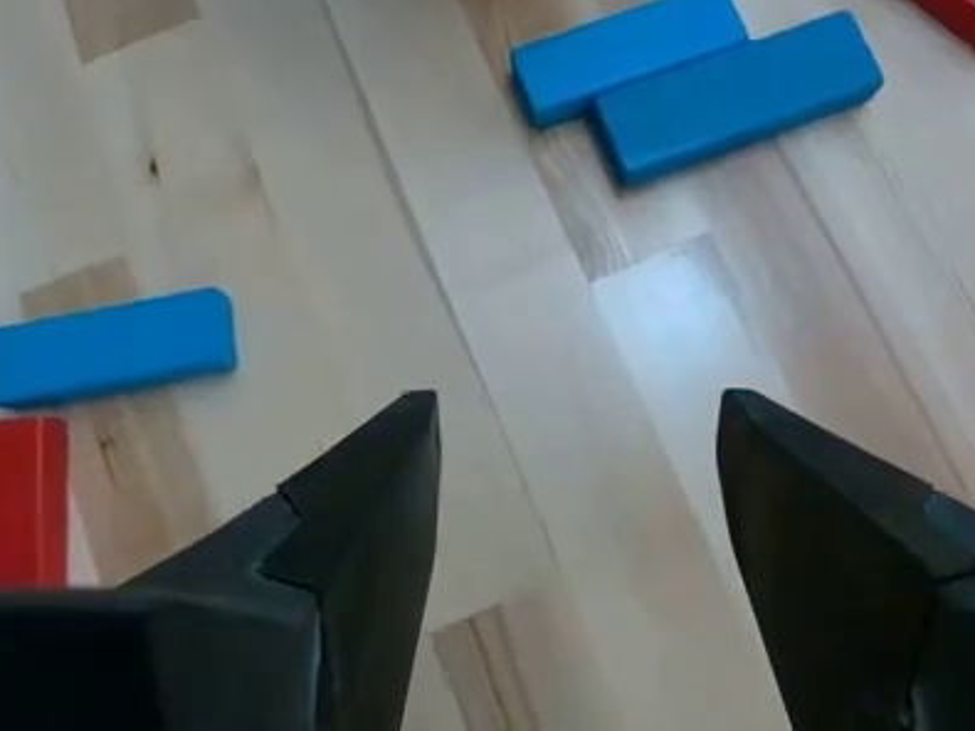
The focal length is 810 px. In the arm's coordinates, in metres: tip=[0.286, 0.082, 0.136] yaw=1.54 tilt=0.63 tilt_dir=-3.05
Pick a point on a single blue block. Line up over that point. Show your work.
Single blue block: at (107, 344)
Where the gripper would land: (578, 471)
Error right in the picture ≈ -0.143 m
Error up in the picture ≈ 0.037 m
Picture right, in the arm's axes = (cos(yaw), sin(yaw)) = (cos(1.54), sin(1.54)) = (0.031, 1.000)
Picture up, in the arm's axes = (-sin(yaw), cos(yaw)) = (-1.000, 0.031)
Move = error right × picture right + error up × picture up = -0.143 × (0.031, 1.000) + 0.037 × (-1.000, 0.031) = (-0.041, -0.142) m
New position = tip + move = (0.286, 0.082) + (-0.041, -0.142) = (0.245, -0.060) m
Distance to move = √((-0.041)² + (-0.142)²) = 0.148 m
Lined up before moving (within 0.02 m)? 0.148 ≥ 0.02, so no
